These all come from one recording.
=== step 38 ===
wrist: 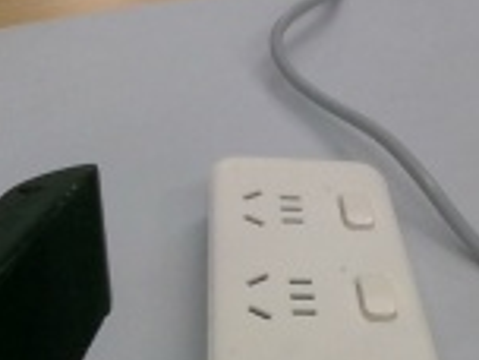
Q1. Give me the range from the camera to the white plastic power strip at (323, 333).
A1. 0.213 m

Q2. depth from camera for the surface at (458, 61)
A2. 0.416 m

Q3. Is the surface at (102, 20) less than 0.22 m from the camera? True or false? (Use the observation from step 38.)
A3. False

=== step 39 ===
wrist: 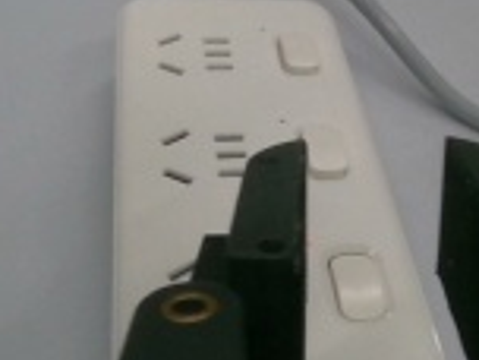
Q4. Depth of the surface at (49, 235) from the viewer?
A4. 0.197 m

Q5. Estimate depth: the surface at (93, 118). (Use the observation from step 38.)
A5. 0.337 m

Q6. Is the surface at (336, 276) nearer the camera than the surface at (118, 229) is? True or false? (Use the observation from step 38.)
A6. True

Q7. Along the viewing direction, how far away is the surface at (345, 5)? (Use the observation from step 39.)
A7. 0.281 m

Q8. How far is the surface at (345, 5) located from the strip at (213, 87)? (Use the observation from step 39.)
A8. 0.107 m

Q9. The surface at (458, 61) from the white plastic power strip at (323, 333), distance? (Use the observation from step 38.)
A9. 0.261 m

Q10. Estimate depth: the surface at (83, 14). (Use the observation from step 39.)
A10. 0.265 m

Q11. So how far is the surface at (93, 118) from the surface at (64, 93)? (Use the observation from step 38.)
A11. 0.027 m

